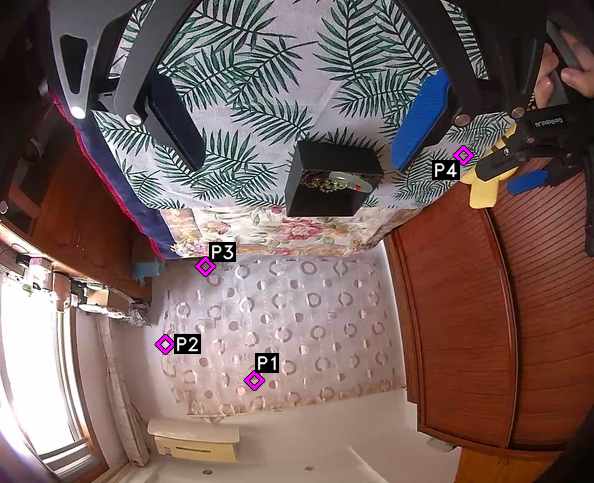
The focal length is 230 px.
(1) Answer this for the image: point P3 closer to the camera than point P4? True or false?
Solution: False.
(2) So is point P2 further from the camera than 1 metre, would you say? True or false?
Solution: True.
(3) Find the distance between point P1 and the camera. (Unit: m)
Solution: 1.74 metres.
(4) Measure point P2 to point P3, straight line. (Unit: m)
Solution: 0.88 metres.
